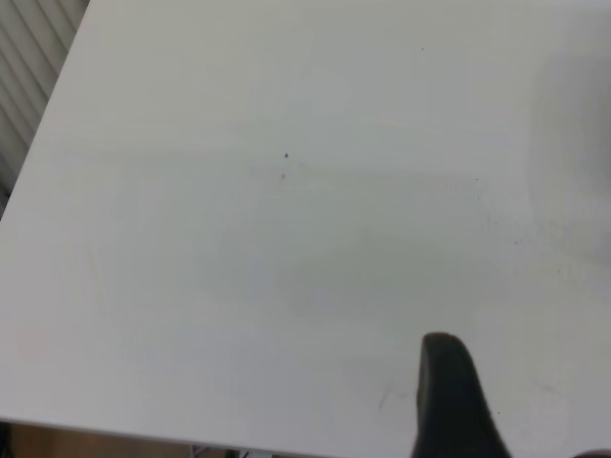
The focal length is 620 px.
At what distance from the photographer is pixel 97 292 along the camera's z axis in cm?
47.1

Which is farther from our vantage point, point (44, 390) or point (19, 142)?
point (19, 142)

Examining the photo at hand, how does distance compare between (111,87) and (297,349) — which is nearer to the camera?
(297,349)

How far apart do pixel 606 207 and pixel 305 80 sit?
26.9 centimetres

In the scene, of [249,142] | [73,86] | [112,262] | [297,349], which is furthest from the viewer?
[73,86]

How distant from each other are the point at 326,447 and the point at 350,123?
0.264 m

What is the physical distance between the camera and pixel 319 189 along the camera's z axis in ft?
1.653

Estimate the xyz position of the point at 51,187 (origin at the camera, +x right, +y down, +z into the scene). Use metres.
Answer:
(-0.205, -0.034, 0.517)

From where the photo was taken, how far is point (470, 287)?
45.9 centimetres

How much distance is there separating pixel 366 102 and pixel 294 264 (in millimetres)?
164

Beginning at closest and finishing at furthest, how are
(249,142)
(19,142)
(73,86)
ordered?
(249,142)
(73,86)
(19,142)

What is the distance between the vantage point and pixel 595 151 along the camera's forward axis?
0.507m

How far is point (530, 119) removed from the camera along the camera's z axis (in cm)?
52.5

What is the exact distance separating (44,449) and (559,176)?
3.629 feet

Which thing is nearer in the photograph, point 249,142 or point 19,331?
point 19,331

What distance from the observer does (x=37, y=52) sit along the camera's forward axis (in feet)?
3.158

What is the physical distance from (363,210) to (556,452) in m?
0.216

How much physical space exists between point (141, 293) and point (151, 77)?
0.682 feet

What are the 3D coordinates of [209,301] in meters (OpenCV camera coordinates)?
(-0.071, 0.053, 0.464)

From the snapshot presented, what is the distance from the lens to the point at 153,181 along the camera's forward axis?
515mm

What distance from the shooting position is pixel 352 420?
0.419 metres

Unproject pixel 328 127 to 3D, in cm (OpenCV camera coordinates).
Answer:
(1.9, -8.7, 53.2)

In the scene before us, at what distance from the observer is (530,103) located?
53.2 centimetres
